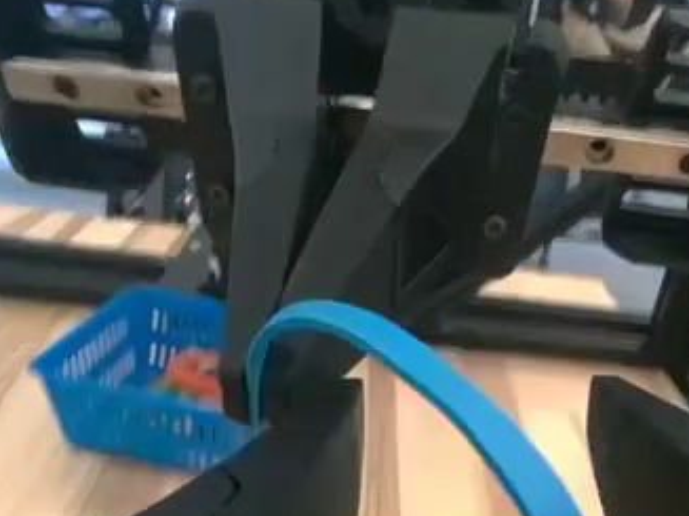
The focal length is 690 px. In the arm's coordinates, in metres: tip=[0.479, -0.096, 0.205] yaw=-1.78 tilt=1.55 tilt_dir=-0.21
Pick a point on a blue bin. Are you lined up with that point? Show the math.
Blue bin: at (129, 420)
Spot straight below the gripper: below the picture
Error right in the picture ~ -0.144 m
Error up in the picture ~ 0.221 m
Picture right, in the arm's axes = (cos(yaw), sin(yaw)) = (cos(-1.78), sin(-1.78)) = (-0.208, -0.978)
Picture up, in the arm's axes = (-sin(yaw), cos(yaw)) = (0.978, -0.208)
Move = error right * picture right + error up * picture up = -0.144 * (-0.208, -0.978) + 0.221 * (0.978, -0.208) = (0.246, 0.095) m
New position = tip + move = (0.479, -0.096) + (0.246, 0.095) = (0.725, -0.001) m
Distance to move = sqrt(0.246**2 + 0.095**2) = 0.264 m
Lined up (within 0.02 m)? 0.264 >= 0.02, so no
